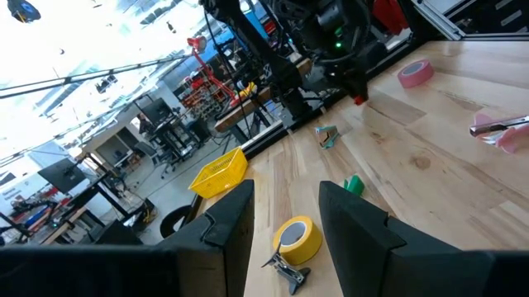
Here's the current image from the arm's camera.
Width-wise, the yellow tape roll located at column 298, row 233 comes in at 6 cm.
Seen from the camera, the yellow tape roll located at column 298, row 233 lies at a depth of 35 cm.
